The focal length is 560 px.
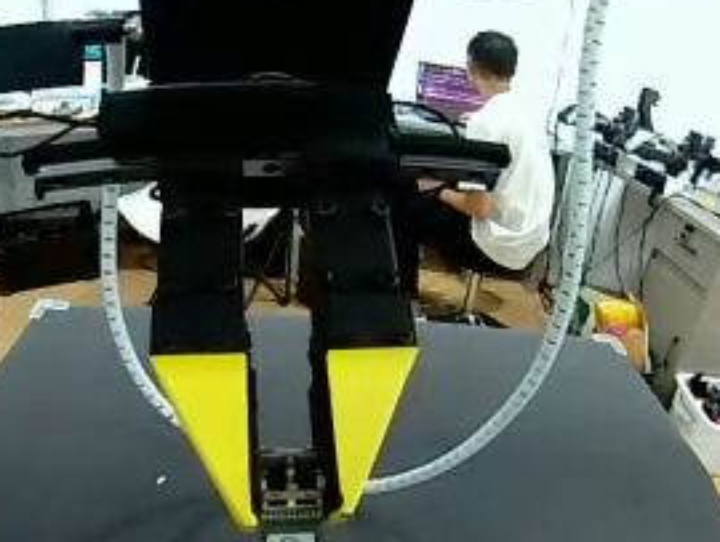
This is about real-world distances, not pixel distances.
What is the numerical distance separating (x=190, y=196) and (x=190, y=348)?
0.046m

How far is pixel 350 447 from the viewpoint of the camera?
0.133 meters

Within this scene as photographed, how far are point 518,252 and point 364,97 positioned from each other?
6.596ft

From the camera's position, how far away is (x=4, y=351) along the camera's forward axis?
5.715 feet

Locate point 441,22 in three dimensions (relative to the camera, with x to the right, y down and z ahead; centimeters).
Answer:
(43.2, -131.0, 271.2)

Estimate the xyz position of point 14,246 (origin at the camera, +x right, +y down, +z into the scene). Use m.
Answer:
(-1.499, -0.181, 2.150)

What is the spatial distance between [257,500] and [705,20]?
350.0 centimetres

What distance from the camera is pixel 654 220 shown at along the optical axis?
195.1cm

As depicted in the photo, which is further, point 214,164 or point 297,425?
point 297,425

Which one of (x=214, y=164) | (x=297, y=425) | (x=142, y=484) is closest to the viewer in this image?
(x=214, y=164)

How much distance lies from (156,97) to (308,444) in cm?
33.7

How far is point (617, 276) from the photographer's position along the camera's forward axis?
2.179m

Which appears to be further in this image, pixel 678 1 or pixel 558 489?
pixel 678 1

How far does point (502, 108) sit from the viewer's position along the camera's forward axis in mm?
1983

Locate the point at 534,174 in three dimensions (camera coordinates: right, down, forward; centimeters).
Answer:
(65.4, -38.3, 204.2)

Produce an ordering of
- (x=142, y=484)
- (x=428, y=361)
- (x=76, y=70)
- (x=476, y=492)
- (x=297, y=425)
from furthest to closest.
(x=76, y=70) > (x=428, y=361) > (x=297, y=425) > (x=476, y=492) > (x=142, y=484)

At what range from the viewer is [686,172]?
1891 millimetres

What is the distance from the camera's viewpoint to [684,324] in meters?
1.737

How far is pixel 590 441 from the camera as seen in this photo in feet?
1.537

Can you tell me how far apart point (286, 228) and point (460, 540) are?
1.853 m

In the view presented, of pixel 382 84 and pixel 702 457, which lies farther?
pixel 702 457

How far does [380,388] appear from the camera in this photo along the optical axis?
140 mm

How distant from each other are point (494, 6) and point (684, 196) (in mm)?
1419
